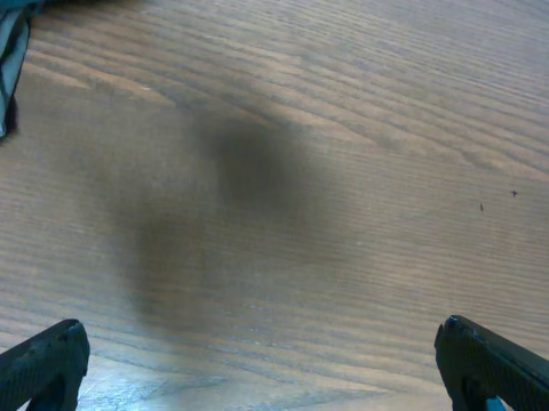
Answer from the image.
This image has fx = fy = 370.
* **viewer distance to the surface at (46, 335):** 8.0 cm
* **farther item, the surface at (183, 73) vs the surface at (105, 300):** the surface at (183, 73)
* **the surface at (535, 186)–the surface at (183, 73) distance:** 31.3 cm
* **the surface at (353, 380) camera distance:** 24.5 cm
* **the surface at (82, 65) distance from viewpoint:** 26.7 cm
